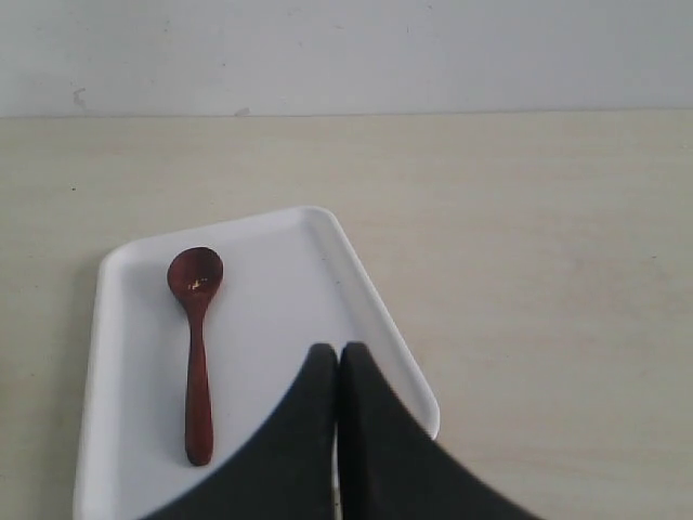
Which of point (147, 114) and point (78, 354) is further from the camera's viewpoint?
point (147, 114)

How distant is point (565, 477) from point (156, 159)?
50.1 cm

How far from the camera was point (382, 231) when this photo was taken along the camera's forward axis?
0.454m

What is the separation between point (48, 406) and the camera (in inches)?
13.05

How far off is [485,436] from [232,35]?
51.8cm

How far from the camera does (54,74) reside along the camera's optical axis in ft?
2.226

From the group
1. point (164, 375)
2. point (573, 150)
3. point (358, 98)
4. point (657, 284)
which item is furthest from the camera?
point (358, 98)

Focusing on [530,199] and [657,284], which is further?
[530,199]

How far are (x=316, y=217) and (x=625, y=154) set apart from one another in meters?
0.312

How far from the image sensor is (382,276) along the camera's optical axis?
0.406 m

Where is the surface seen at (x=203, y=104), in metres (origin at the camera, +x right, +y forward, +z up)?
(-0.178, 0.677, 0.169)

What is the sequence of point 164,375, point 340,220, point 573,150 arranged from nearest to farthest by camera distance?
point 164,375
point 340,220
point 573,150

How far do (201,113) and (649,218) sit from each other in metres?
0.516

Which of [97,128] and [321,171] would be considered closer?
[321,171]

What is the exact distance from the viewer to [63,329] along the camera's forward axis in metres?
0.385

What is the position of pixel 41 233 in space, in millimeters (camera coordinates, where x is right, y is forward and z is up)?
(-274, 490, 4)

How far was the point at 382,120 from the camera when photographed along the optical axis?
2.084 feet

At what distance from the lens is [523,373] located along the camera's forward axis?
1.067ft

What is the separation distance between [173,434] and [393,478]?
27.6 centimetres

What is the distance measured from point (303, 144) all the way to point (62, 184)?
0.257 metres

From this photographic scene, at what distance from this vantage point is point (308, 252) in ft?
1.432

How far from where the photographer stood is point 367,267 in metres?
0.417

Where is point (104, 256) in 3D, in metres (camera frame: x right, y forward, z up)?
(-0.202, 0.455, -0.016)
